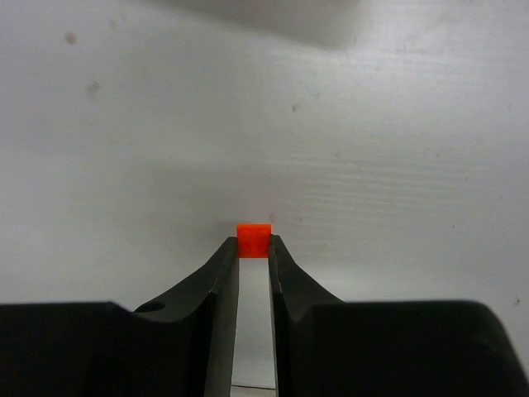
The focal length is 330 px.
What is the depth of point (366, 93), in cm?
16.7
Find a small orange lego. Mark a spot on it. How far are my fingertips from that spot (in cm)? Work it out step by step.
Where the fingertips would meet: pixel (254, 243), depth ≈ 14.9 cm
Small orange lego: pixel (254, 236), depth ≈ 15.3 cm
Forward = object depth - fingertip depth = 15.3 - 14.9 = 0.4 cm
Right of the fingertips ≈ 0.0 cm
Down from the fingertips ≈ -0.3 cm
Total distance = √(forward² + right² + down²) = √(0.4² + 0.0² + (-0.3)²) = 0.5 cm
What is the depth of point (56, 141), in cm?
18.4
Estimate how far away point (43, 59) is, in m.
0.17
